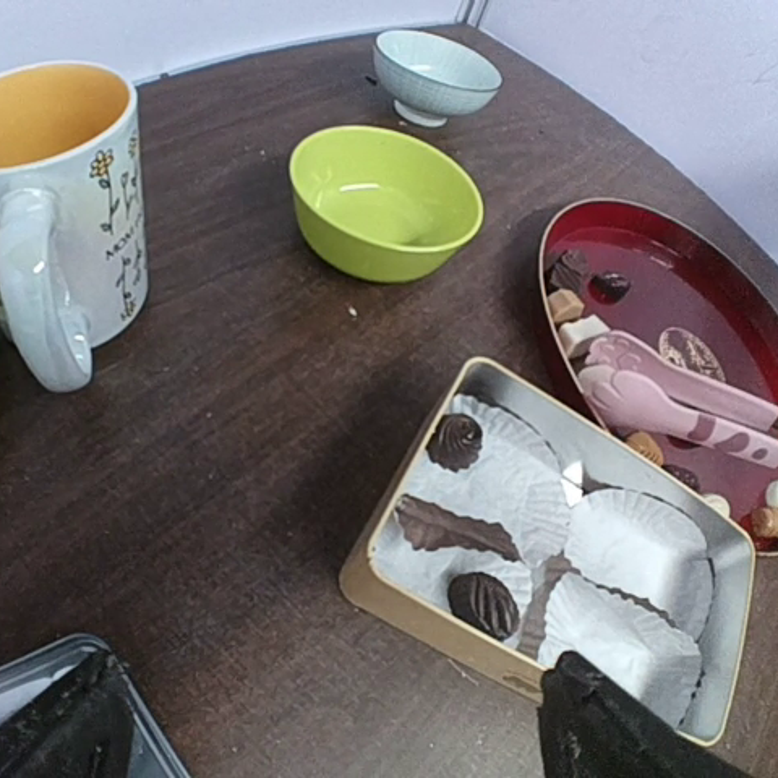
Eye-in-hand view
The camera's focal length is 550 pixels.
Q: Between the flowered mug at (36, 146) and the image centre, which has the larger pixel x-coordinate, the centre or the object?
A: the centre
Q: Would a small pan to the left move the flowered mug closer to the edge of the picture?
A: no
